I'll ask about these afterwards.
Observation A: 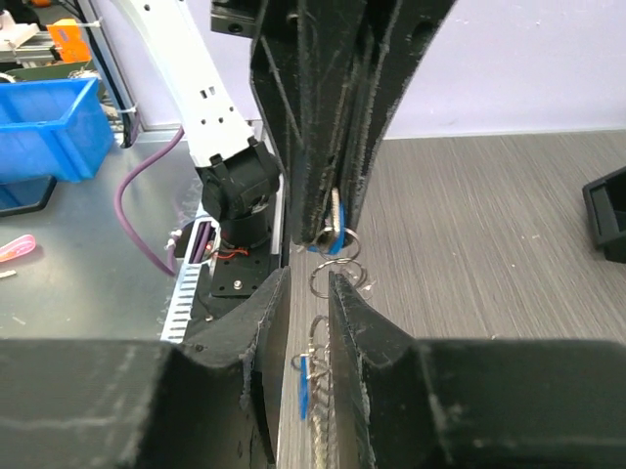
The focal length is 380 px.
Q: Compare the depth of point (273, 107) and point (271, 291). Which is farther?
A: point (273, 107)
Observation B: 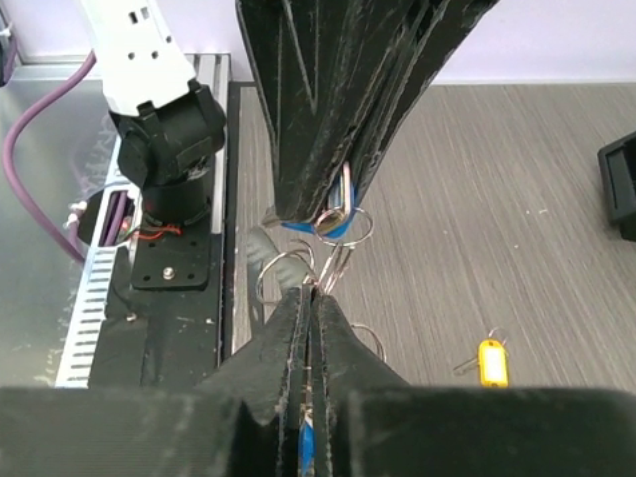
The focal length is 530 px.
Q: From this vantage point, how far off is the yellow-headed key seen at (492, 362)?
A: 440mm
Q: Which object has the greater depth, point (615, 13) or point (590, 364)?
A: point (615, 13)
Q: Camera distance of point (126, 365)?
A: 427mm
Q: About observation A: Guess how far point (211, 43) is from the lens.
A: 640mm
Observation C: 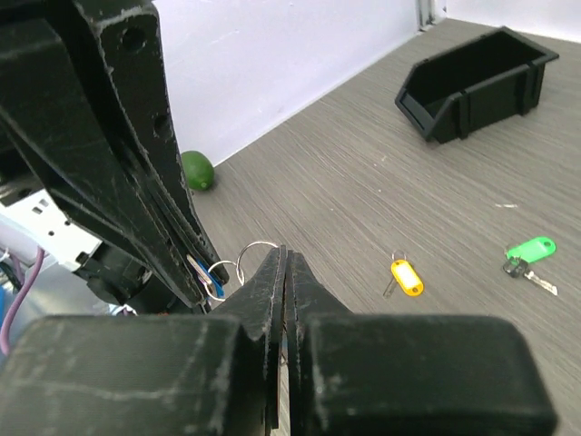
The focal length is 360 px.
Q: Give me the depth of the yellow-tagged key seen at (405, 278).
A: 402mm
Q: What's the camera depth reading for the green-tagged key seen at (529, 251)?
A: 373mm
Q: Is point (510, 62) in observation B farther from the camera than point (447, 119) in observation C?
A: yes
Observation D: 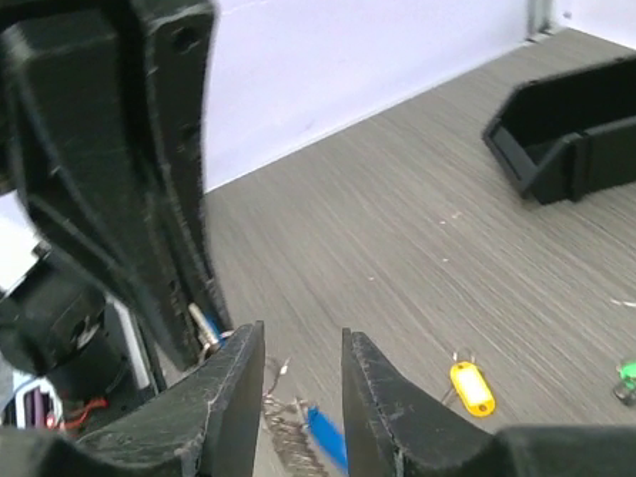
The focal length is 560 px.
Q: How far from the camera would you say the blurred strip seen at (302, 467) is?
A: 408mm
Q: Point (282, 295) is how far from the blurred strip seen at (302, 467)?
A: 185mm
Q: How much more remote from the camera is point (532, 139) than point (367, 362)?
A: 519mm
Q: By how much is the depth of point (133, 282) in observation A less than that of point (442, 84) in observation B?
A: 240mm
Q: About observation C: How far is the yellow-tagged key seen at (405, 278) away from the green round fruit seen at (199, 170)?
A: 393mm
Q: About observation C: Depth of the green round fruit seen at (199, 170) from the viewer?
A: 619mm
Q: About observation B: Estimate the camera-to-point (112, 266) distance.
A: 494mm
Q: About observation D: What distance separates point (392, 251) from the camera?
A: 563mm
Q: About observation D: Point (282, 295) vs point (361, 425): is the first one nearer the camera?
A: no
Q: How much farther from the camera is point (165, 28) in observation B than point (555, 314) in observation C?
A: 72mm
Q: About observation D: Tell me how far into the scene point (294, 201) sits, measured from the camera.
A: 663mm
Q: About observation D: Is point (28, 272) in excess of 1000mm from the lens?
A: no
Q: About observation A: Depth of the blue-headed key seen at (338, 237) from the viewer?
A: 140mm
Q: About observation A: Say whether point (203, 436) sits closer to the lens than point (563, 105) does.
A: yes
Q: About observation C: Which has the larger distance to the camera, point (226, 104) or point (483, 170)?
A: point (226, 104)
